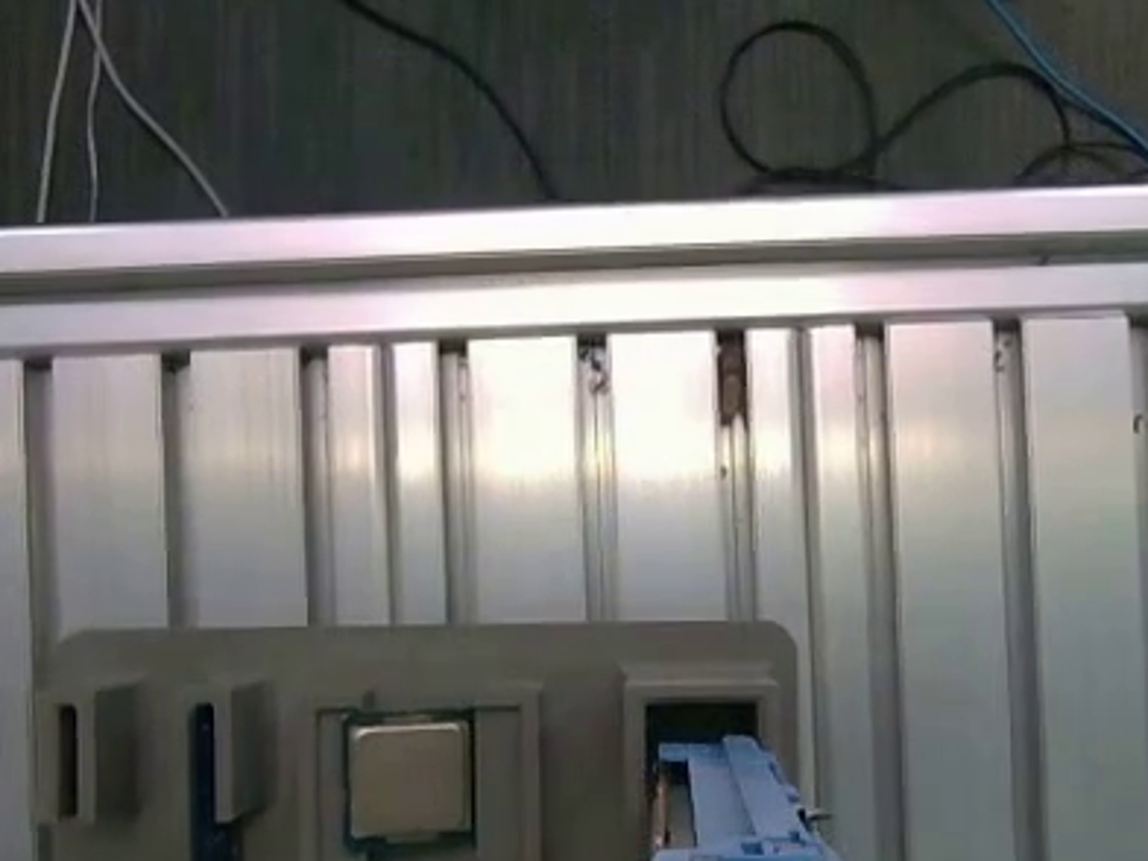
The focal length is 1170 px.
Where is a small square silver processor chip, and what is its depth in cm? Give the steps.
Position in the image: (411, 780)
Edge pixels: (347, 780), (470, 780)
Size in pixels = 470 - 347 = 123 px
True size ~ 3.3 cm
Distance from the camera = focal length * true size / size in pixels = 1170 * 3.3 / 123 = 31.4 cm
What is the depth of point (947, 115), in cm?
118.9
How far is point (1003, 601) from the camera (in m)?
0.336
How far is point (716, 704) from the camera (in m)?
0.298
